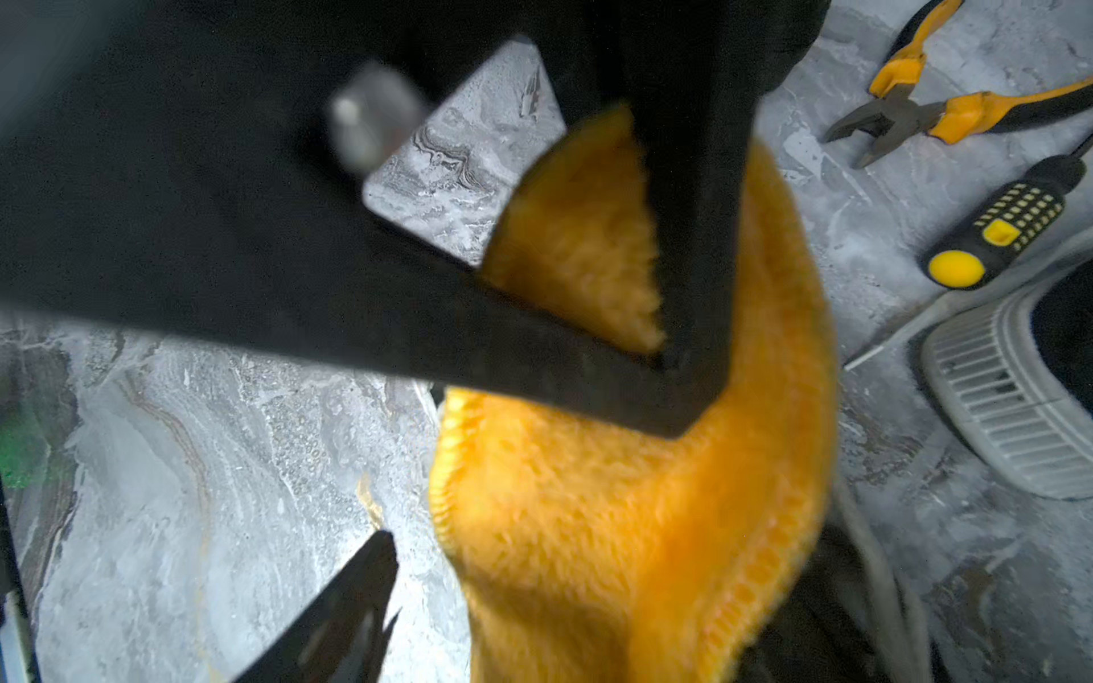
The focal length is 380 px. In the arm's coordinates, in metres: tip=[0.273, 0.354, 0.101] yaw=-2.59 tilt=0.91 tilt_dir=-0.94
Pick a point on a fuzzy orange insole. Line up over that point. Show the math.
Fuzzy orange insole: pixel (685, 553)
Where the gripper would land: (552, 540)
Error right in the image ≈ 0.030 m
Error up in the image ≈ 0.001 m
Image right, in the arm's axes = (cos(yaw), sin(yaw)) = (cos(-2.59), sin(-2.59)) = (-0.852, -0.524)
Image up, in the arm's axes = (-sin(yaw), cos(yaw)) = (0.524, -0.852)
Move = error right × image right + error up × image up = 0.030 × (-0.852, -0.524) + 0.001 × (0.524, -0.852) = (-0.025, -0.017) m
New position = tip + move = (0.273, 0.354) + (-0.025, -0.017) = (0.248, 0.337) m
Distance to move = √((-0.025)² + (-0.017)²) = 0.030 m
Lined up to begin with (within 0.02 m)? 0.030 ≥ 0.02, so no
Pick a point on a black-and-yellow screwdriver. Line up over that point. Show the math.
Black-and-yellow screwdriver: pixel (969, 247)
Where the gripper would land: (552, 540)
Error right in the image ≈ 0.199 m
Error up in the image ≈ 0.115 m
Image right, in the arm's axes = (cos(yaw), sin(yaw)) = (cos(-2.59), sin(-2.59)) = (-0.852, -0.524)
Image up, in the arm's axes = (-sin(yaw), cos(yaw)) = (0.524, -0.852)
Move = error right × image right + error up × image up = 0.199 × (-0.852, -0.524) + 0.115 × (0.524, -0.852) = (-0.109, -0.202) m
New position = tip + move = (0.273, 0.354) + (-0.109, -0.202) = (0.164, 0.152) m
Distance to move = √((-0.109)² + (-0.202)²) = 0.230 m
Lined up to begin with (within 0.02 m)? 0.230 ≥ 0.02, so no
